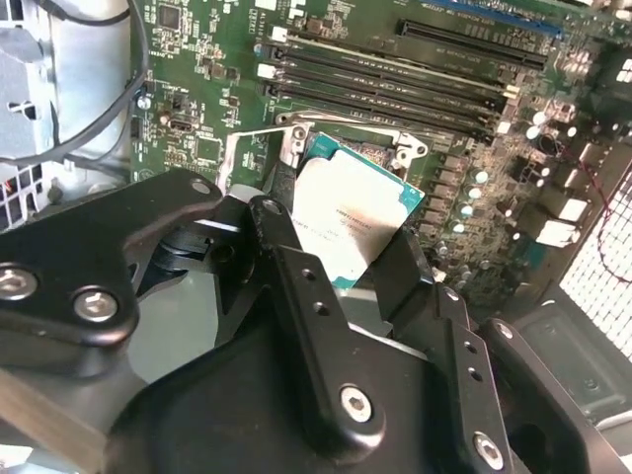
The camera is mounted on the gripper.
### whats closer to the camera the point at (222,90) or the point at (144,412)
point at (144,412)

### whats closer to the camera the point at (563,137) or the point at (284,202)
point at (284,202)

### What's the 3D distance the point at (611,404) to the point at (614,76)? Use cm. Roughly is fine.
19

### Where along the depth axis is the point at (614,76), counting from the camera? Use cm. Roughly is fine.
24

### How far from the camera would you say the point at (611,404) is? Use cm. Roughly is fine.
21

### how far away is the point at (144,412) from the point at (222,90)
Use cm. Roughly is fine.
23

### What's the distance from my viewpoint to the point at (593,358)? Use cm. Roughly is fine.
23

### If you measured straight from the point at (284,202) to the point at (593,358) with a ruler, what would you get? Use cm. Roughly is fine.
22

